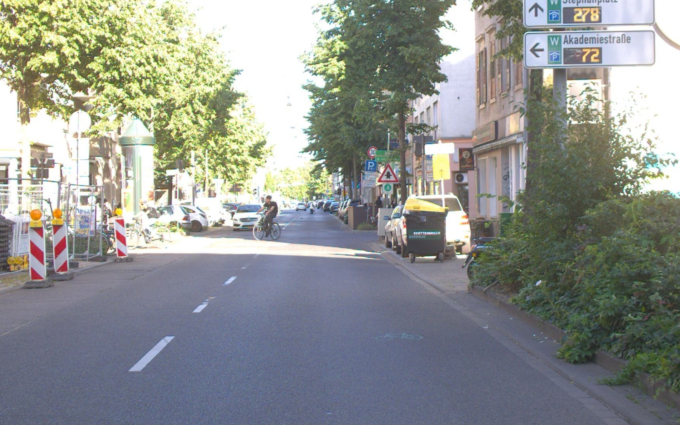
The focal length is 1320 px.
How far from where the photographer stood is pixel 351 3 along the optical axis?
4540cm

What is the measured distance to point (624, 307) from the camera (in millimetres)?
11487

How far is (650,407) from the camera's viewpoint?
9.82 metres

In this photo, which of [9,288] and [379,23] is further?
[379,23]

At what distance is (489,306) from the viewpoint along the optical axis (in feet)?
62.4

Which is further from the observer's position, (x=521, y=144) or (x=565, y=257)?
(x=521, y=144)

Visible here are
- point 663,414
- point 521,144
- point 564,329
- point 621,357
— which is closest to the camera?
point 663,414

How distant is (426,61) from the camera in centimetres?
4326

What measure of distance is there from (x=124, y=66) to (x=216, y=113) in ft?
81.8

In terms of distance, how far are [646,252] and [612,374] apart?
4.68 ft

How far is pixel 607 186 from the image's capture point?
15.1 m

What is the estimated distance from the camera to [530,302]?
16.4m

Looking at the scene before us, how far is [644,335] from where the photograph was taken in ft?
35.9

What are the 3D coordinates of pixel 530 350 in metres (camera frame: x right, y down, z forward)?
(1.99, 1.44, 13.78)

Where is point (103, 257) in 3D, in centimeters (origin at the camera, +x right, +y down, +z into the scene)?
(-633, 120, 3524)

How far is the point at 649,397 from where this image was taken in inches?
394

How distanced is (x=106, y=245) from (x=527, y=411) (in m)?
27.6

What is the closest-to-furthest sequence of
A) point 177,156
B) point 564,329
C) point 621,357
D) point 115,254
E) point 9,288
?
1. point 621,357
2. point 564,329
3. point 9,288
4. point 115,254
5. point 177,156

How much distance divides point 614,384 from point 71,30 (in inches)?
1040

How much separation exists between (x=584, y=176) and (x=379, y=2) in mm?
29716

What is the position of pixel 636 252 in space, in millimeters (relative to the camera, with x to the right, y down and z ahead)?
(2736, 363, 12170)

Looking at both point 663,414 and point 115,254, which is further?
point 115,254

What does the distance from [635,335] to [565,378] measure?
72 centimetres
